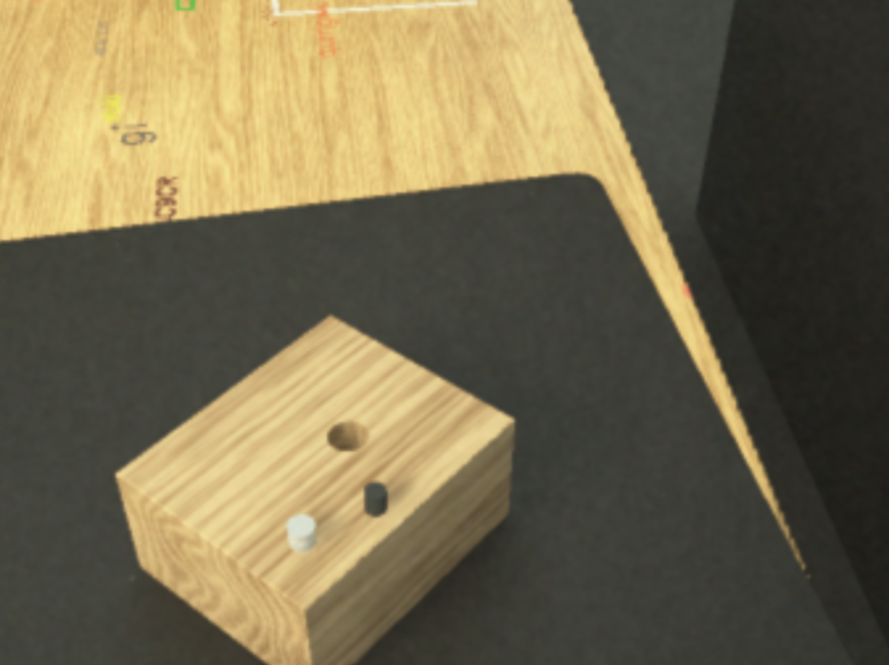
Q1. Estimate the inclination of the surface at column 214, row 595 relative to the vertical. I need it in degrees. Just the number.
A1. 0

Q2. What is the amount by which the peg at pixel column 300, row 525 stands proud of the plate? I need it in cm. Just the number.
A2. 0.8

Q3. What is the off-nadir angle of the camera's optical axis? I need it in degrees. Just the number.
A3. 49

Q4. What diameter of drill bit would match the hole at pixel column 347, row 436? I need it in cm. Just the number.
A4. 1.6

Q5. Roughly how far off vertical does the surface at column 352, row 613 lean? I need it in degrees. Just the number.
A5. 0

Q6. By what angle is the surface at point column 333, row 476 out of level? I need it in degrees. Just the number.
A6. 0

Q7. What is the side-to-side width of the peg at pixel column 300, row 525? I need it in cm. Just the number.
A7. 0.9

